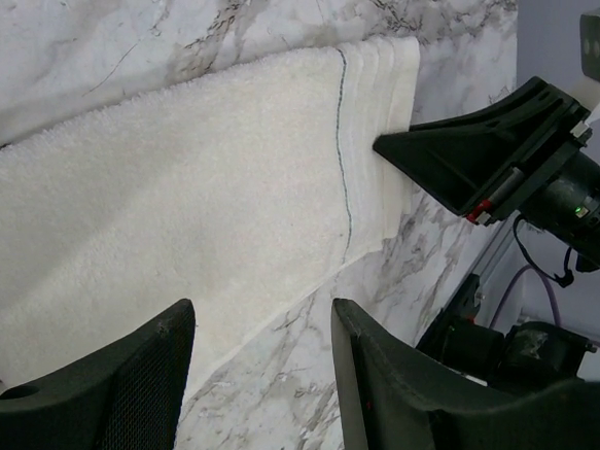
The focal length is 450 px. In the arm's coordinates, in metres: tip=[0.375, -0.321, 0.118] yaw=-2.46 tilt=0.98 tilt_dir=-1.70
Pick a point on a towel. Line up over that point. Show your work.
Towel: at (211, 191)
Spot straight below the gripper: (134, 261)
Error right in the picture ≈ 0.045 m
Error up in the picture ≈ 0.027 m
Picture right, in the arm's axes = (cos(yaw), sin(yaw)) = (cos(-2.46), sin(-2.46)) = (-0.777, -0.630)
Picture up, in the arm's axes = (-sin(yaw), cos(yaw)) = (0.630, -0.777)
Move = error right × picture right + error up × picture up = 0.045 × (-0.777, -0.630) + 0.027 × (0.630, -0.777) = (-0.018, -0.049) m
Goal = tip + move = (0.375, -0.321) + (-0.018, -0.049) = (0.357, -0.370) m
Distance to move = √((-0.018)² + (-0.049)²) = 0.052 m
Lined up to begin with (within 0.02 m)? 0.052 ≥ 0.02, so no
